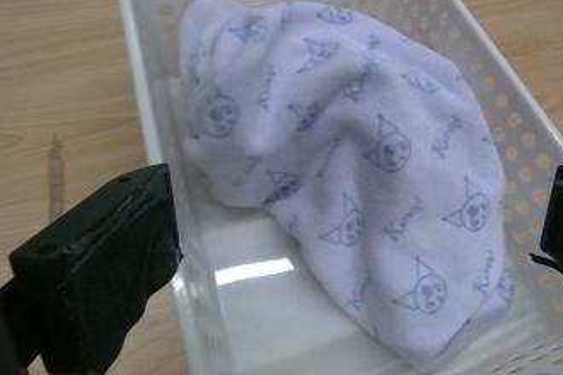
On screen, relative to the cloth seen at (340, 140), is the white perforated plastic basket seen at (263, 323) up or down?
down

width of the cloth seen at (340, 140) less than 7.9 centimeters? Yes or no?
no

